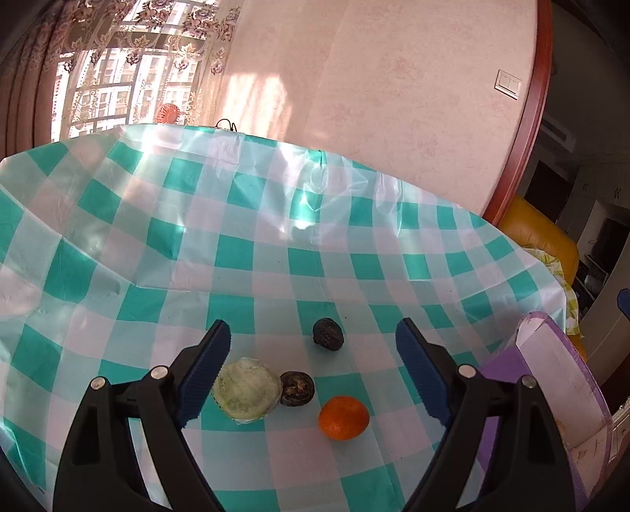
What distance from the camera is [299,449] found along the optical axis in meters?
0.165

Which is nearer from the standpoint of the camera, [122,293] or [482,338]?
[122,293]

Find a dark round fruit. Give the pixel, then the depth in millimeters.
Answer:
(297, 387), 196 millimeters

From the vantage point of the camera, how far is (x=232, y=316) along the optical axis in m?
0.270

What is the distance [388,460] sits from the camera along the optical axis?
165mm

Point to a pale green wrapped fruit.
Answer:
(247,387)

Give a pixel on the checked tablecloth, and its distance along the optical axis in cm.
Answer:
[252, 252], 36.6 cm

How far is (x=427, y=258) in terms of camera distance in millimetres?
467

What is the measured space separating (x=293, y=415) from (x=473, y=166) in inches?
32.33

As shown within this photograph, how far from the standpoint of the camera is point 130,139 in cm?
28.7

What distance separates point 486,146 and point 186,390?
882 mm

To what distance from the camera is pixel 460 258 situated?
468 millimetres

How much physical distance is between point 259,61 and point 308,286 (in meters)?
0.865

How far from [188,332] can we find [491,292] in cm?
51.8

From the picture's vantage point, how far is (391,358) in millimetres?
282

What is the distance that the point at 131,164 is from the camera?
0.282m

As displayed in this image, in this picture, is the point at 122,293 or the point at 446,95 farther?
the point at 446,95

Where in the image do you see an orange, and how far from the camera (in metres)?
(343, 417), 0.171 metres

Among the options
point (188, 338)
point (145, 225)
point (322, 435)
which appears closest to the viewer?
point (322, 435)

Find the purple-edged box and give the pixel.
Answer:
[551,394]

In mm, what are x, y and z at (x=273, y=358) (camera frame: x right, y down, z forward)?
(-43, 106, 241)

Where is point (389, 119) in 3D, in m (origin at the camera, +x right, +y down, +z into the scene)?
(0.270, -0.495, 0.734)
